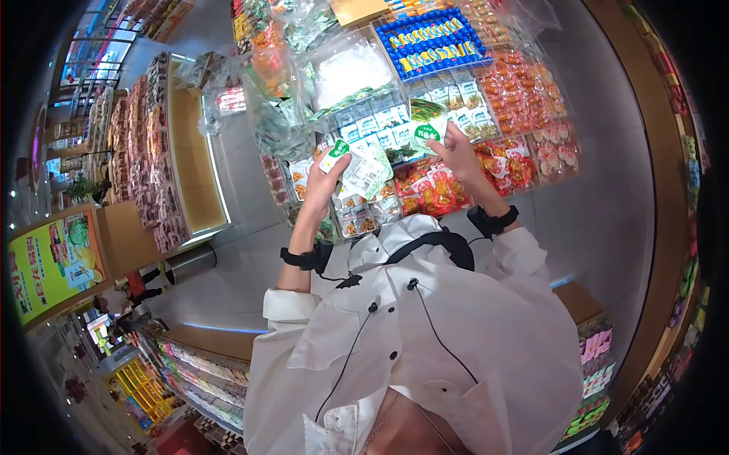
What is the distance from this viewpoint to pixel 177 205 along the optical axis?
4.631 feet

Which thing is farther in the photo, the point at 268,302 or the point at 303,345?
the point at 268,302

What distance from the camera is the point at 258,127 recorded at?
666mm

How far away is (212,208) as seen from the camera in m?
1.932

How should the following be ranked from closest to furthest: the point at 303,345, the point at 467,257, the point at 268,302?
the point at 303,345
the point at 268,302
the point at 467,257

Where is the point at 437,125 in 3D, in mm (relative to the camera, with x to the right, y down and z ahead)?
(141, -189, 387)

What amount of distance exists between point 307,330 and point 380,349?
13.4 cm

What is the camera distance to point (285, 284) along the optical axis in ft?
1.323

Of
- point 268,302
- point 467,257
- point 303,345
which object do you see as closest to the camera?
point 303,345

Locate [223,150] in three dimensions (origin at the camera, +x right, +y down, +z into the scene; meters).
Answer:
(-1.336, -0.745, 1.878)

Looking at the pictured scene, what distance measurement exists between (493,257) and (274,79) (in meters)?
0.925

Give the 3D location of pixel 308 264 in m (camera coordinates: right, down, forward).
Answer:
(-0.102, 0.071, 0.431)

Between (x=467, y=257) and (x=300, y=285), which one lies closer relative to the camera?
(x=300, y=285)

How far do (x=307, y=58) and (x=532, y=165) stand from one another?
2.852ft

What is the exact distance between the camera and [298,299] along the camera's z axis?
1.319 feet

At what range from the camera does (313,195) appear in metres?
0.405

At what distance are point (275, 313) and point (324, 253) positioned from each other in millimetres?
157

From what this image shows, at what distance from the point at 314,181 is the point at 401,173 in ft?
1.609

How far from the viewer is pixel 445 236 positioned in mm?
549

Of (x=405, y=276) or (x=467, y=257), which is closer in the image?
(x=405, y=276)

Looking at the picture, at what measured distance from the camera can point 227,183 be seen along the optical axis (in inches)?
76.14

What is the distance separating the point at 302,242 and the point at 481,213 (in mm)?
343

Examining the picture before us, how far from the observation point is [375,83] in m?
0.557
